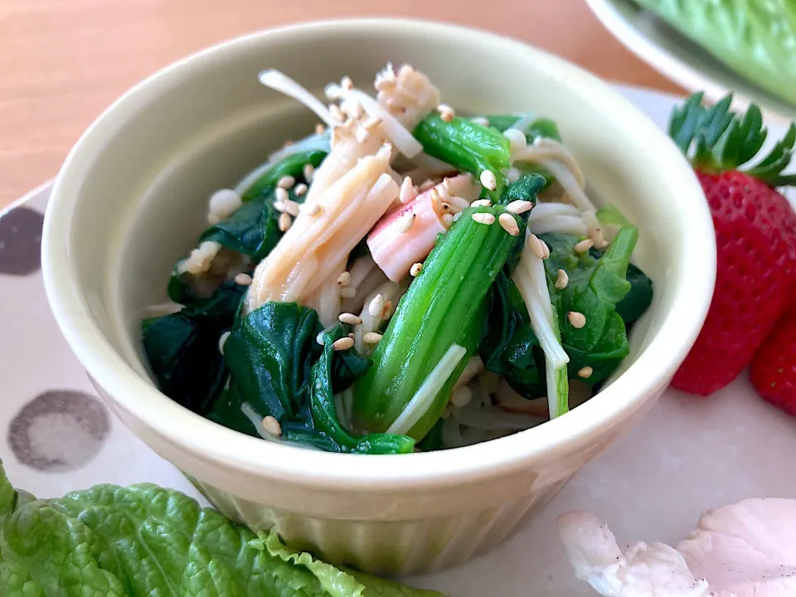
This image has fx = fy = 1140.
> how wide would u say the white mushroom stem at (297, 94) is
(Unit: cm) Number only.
0.2
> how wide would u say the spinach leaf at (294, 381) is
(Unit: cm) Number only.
1.9
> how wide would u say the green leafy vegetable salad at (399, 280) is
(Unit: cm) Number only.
6.9
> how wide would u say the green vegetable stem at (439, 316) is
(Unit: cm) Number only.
1.1
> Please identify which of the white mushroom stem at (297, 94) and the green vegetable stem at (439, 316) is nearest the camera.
green vegetable stem
